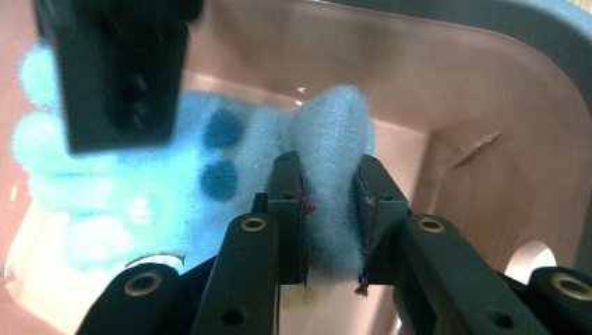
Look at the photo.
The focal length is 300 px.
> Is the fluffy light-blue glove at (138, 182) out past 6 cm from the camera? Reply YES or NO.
YES
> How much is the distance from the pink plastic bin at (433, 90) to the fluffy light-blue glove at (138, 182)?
about 11.2 cm
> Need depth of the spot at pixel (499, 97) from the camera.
about 10.2 cm
